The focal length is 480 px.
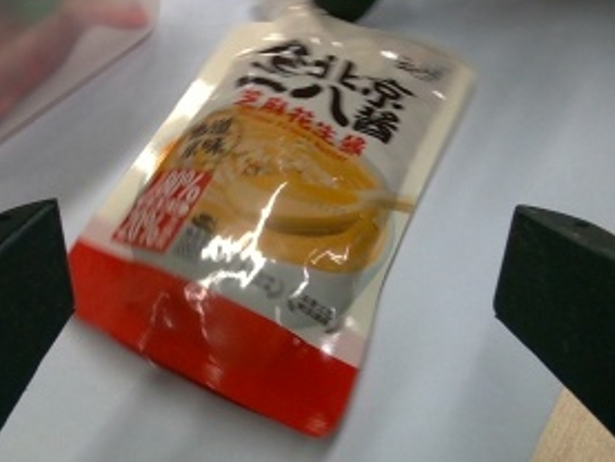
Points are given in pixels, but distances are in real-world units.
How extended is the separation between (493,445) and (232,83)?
0.147 m

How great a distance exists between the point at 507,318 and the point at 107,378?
0.104 metres

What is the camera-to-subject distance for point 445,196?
17.6cm

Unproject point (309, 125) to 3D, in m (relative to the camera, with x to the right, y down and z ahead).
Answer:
(0.000, -0.035, 0.161)

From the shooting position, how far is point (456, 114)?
0.639ft

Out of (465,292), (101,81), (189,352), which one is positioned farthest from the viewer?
(101,81)

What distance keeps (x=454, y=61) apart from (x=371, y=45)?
3.3cm

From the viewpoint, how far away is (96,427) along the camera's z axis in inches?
4.90

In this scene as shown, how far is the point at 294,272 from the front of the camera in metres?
0.138

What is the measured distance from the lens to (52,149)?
0.165 meters

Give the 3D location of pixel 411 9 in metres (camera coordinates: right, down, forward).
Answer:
(0.046, -0.100, 0.225)

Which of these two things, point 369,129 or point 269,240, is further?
point 369,129

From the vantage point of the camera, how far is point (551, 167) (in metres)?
0.188

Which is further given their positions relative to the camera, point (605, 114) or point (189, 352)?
point (605, 114)

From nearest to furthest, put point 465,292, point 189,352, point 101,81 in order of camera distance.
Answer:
point 189,352, point 465,292, point 101,81

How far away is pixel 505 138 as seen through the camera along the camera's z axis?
19.3 cm

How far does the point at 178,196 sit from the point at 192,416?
6.3cm

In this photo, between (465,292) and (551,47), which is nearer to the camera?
(465,292)

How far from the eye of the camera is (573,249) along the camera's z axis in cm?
8.3

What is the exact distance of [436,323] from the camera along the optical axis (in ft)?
0.499

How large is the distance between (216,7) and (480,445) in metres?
0.196

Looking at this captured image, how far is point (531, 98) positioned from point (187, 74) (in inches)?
5.47

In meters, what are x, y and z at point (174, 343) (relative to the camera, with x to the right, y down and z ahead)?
(-0.036, 0.030, 0.127)
